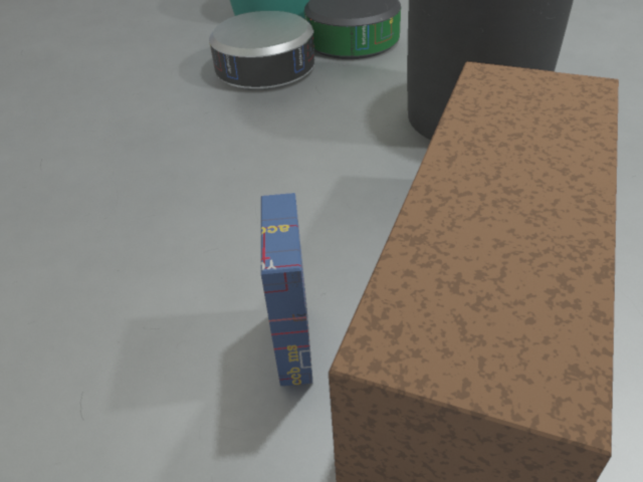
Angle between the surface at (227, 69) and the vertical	0°
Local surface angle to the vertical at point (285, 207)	90°
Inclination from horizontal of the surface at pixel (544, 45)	88°
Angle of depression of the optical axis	42°
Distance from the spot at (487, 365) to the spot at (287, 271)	8 centimetres
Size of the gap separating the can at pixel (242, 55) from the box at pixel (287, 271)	23 centimetres
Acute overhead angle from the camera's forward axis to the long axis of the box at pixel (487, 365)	24°
